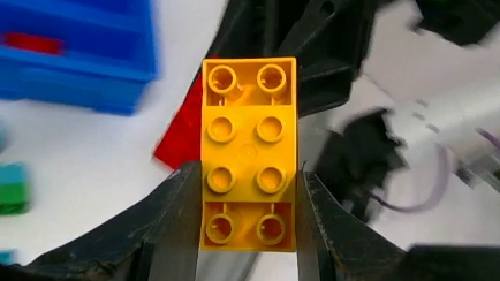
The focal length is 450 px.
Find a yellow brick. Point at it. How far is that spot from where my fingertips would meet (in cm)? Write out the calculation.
Where the fingertips would meet: pixel (248, 178), depth ≈ 14.9 cm
Yellow brick: pixel (250, 95), depth ≈ 15.2 cm
Ahead = object depth - fingertip depth = 15.2 - 14.9 = 0.3 cm
Right of the fingertips ≈ 0.0 cm
Down from the fingertips ≈ -2.8 cm
Total distance = √(ahead² + right² + down²) = √(0.3² + 0.0² + (-2.8)²) = 2.8 cm
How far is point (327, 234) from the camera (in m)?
0.09
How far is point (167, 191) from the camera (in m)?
0.12
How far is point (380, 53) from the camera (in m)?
0.84
